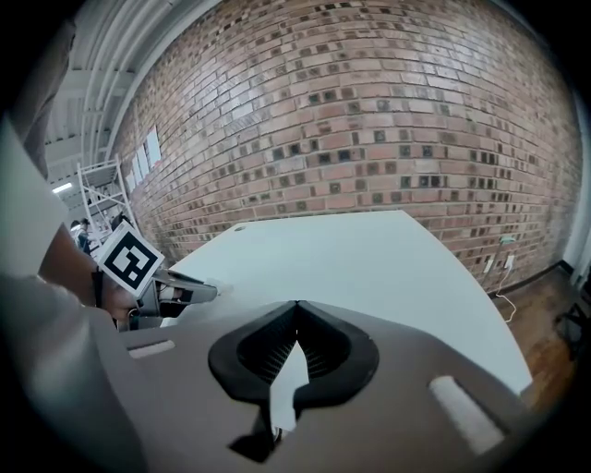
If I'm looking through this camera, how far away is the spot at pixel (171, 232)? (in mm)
~1046mm
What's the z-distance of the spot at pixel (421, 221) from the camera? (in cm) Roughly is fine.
~48cm
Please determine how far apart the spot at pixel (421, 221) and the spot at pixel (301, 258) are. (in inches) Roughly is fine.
~22in
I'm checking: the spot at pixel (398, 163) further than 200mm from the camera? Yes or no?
Yes
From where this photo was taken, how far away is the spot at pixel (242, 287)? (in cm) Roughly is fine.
~26cm
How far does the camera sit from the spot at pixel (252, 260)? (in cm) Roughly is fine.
~35cm
